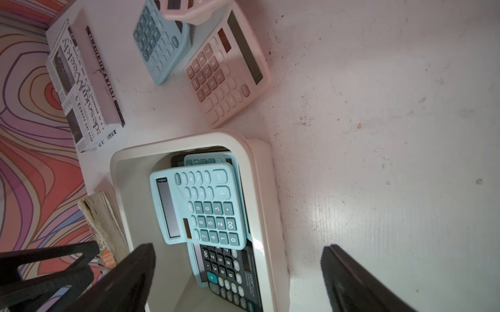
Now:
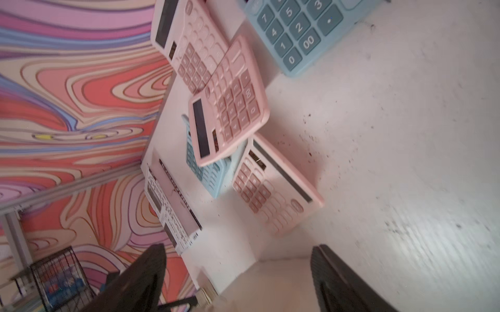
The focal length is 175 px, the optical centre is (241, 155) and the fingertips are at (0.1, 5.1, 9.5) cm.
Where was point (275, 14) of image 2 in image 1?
out of view
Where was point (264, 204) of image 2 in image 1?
[213, 90]
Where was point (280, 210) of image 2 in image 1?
[227, 96]
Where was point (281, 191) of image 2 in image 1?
[235, 75]
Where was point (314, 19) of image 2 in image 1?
out of view
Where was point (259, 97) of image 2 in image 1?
out of view
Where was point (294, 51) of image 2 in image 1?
out of view
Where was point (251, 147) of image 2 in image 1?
[224, 23]
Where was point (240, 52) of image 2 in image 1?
out of view
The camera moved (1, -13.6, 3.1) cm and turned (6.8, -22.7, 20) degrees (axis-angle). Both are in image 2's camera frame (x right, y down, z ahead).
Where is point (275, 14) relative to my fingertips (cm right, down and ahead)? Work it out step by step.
Same point in image 1: out of view, so can't triangulate
Estimated depth ≈ 18.5 cm
Right of the camera ≈ 3.6 cm
Down from the camera ≈ -14.0 cm
Offset = (right, down, depth) − fingertips = (3.6, -14.0, 18.5) − (0.1, 5.1, 9.5) = (3.5, -19.1, 9.0) cm
Is that point where the fingertips would close? no
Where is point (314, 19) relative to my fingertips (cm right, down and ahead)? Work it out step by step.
Same point in image 1: out of view, so can't triangulate
Estimated depth ≈ 16.4 cm
Right of the camera ≈ 6.9 cm
Down from the camera ≈ -11.9 cm
Offset = (right, down, depth) − fingertips = (6.9, -11.9, 16.4) − (0.1, 5.1, 9.5) = (6.8, -17.0, 6.9) cm
Is that point where the fingertips would close? no
